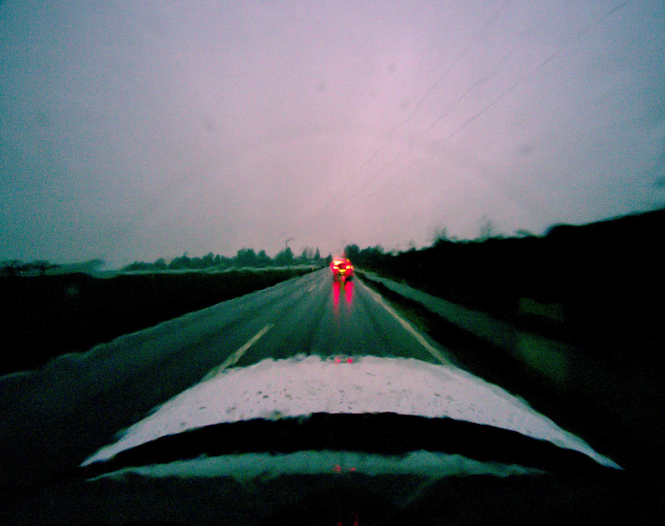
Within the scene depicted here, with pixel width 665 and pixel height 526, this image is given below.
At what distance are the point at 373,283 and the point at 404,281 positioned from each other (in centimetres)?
323

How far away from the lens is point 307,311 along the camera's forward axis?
804cm

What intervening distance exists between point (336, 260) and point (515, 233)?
17.4 metres

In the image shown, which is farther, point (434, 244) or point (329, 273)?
point (434, 244)

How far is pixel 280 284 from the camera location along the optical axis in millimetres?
21203

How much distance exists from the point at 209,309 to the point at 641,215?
21902 millimetres

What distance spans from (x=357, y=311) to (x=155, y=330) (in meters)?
5.76

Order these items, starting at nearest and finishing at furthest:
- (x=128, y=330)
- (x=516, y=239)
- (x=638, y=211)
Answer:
(x=128, y=330), (x=638, y=211), (x=516, y=239)

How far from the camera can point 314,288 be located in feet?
54.3

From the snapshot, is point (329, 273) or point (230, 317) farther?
point (329, 273)

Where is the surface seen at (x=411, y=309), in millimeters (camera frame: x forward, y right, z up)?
(8688, 2595, -1645)

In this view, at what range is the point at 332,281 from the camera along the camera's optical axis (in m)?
22.3

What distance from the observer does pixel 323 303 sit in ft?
31.0

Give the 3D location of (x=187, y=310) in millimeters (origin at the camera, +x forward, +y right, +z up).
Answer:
(10219, -6144, -1994)

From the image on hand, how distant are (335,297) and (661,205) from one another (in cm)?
2111

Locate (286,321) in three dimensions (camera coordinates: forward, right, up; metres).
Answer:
(6.74, -1.36, -1.60)

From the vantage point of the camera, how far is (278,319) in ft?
22.6

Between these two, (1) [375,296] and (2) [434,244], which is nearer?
(1) [375,296]

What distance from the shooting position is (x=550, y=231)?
1893 cm

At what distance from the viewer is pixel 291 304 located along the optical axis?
9342mm

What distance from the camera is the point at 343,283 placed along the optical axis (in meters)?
22.6

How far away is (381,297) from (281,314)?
18.0 ft

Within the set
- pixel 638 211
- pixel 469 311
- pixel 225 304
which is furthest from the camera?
pixel 638 211
